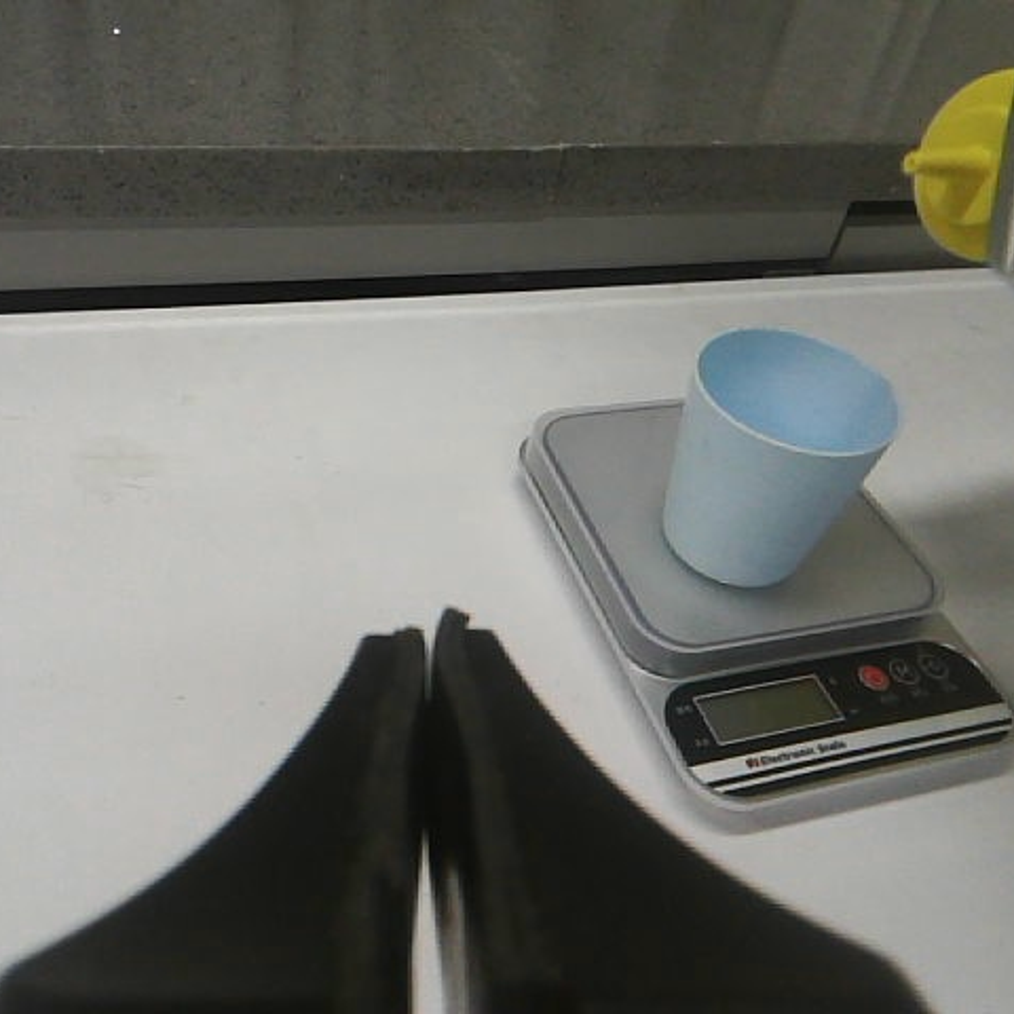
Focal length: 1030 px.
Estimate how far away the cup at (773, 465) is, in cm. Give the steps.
Real size ≈ 10.1 cm
Opposite edges: (734, 584), (815, 340)
Apparent size = √((815 − 734)² + (584 − 340)²) = 257 px
Distance from the camera = focal length × real size ÷ apparent size = 1030 × 10.1 ÷ 257 = 40.5 cm
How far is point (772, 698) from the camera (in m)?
0.40
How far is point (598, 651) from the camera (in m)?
0.43
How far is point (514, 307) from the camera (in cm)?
62.8
